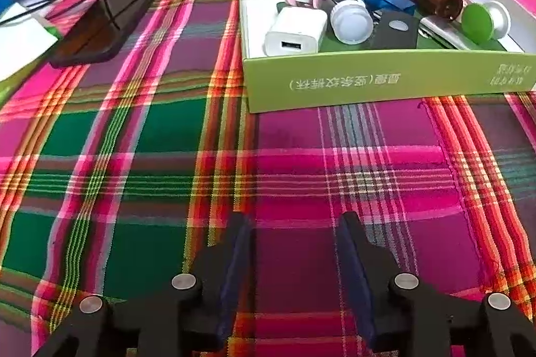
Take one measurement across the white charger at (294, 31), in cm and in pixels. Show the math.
Real span ≈ 3.5 cm
Edges: (266, 31), (325, 31)
Span in pixels = 325 - 266 = 59 px
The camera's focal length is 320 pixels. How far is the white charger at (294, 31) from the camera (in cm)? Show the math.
Depth = focal length × real span / span in pixels = 320 × 3.5 / 59 = 19.0 cm
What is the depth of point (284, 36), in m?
0.181
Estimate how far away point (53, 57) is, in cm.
20.7
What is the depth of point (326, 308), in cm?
10.5
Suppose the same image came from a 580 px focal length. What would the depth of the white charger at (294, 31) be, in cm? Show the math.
Depth = focal length × real span / span in pixels = 580 × 3.5 / 59 = 34.4 cm
